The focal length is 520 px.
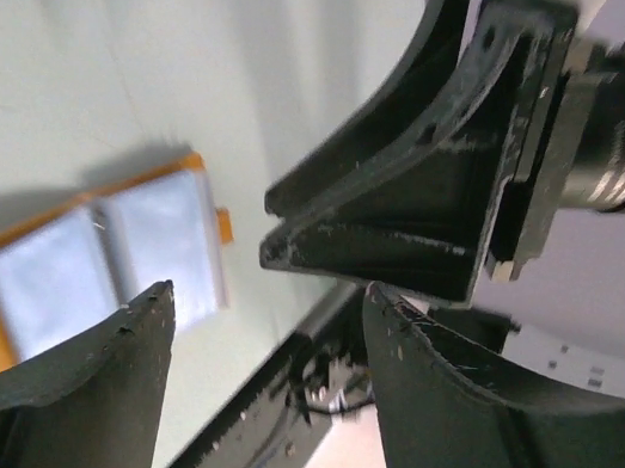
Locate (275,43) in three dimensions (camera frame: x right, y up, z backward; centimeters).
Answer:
(-2.7, 13.4, -36.0)

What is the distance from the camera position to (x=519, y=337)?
0.437 metres

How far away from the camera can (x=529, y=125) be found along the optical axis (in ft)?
0.514

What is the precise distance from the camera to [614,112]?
0.579 ft

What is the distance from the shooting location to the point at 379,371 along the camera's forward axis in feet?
0.414

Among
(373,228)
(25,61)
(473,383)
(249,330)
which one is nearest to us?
(473,383)

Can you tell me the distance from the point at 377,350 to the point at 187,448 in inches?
10.46

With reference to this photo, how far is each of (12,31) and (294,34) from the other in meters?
0.214

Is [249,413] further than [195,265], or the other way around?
[249,413]

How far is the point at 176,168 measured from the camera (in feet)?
0.966

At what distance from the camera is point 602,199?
0.190 m

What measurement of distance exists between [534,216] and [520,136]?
0.109ft

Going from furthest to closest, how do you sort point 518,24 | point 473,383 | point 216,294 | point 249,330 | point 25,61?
1. point 249,330
2. point 216,294
3. point 25,61
4. point 518,24
5. point 473,383

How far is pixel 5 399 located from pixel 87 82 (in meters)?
0.212

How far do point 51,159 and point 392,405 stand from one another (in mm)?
196

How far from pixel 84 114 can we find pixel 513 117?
0.631 feet

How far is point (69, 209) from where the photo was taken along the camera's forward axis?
0.243 m

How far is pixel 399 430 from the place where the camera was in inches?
4.25

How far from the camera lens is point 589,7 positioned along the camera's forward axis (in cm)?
15.7

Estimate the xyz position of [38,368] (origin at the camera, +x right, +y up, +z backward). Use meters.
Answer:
(-0.045, -0.022, -0.082)

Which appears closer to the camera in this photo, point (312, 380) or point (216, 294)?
point (216, 294)

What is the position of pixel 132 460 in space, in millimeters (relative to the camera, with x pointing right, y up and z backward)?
(-36, -45, -100)

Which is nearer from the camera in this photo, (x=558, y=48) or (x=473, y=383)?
(x=473, y=383)
